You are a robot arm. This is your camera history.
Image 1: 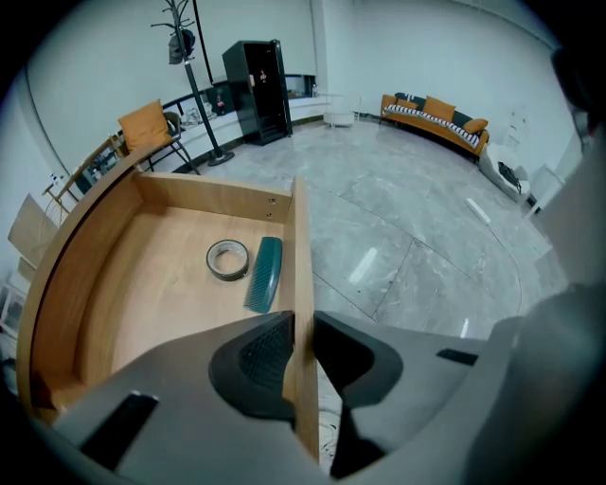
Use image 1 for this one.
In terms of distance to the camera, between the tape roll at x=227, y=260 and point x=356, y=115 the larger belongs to point x=356, y=115.
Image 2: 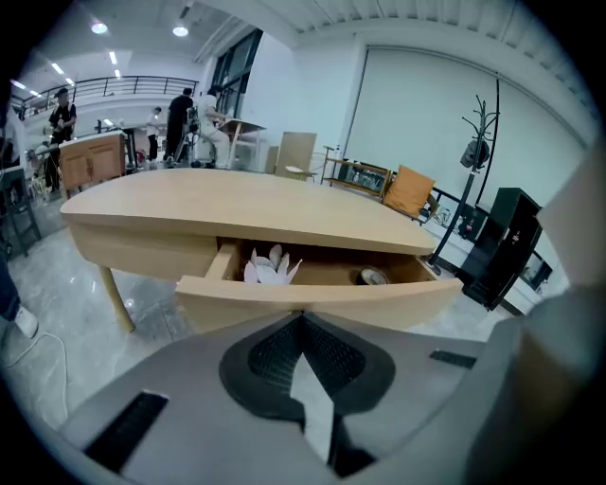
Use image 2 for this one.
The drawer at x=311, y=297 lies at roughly 105 millimetres from the camera.
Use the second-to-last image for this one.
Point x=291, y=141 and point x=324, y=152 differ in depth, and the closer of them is point x=324, y=152.
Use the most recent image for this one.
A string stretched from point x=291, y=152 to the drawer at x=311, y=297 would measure 2293 millimetres.
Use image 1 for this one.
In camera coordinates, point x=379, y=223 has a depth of 576 millimetres.
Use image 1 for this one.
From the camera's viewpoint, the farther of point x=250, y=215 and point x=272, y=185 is point x=272, y=185.
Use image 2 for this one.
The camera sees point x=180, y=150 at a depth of 1464 millimetres.
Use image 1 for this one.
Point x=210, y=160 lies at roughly 1208 millimetres from the camera.
